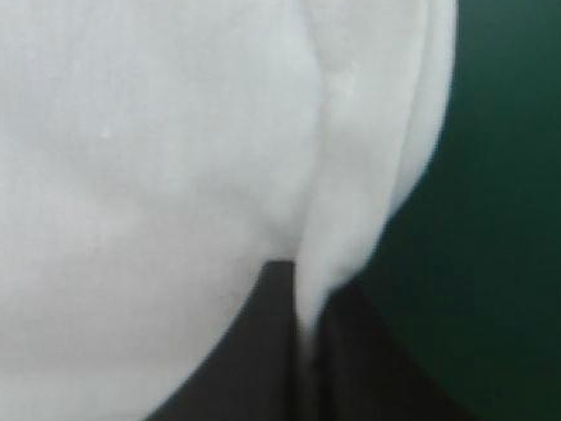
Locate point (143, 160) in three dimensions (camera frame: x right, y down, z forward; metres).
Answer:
(-0.025, -0.009, 0.116)

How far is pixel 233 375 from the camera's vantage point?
0.269 feet

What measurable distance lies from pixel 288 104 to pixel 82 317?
57 mm

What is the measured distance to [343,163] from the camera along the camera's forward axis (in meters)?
0.113

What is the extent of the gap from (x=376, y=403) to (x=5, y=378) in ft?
0.284

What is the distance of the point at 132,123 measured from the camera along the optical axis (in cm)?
11.4

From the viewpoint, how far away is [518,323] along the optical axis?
4.85 inches

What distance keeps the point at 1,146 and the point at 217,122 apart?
3.9cm

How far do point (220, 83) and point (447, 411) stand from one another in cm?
6.6

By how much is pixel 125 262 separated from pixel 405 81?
0.203ft

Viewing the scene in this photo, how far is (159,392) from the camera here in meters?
0.131

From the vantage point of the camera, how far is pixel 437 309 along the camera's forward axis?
123mm

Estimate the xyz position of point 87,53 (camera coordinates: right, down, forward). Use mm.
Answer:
(-34, -28, 110)

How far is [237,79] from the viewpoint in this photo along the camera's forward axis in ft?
0.366

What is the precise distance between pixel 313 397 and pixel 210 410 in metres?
0.038

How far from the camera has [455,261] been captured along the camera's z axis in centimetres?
11.8

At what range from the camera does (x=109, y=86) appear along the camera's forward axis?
112 mm

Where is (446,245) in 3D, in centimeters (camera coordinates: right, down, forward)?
(3.0, 0.6, 11.6)
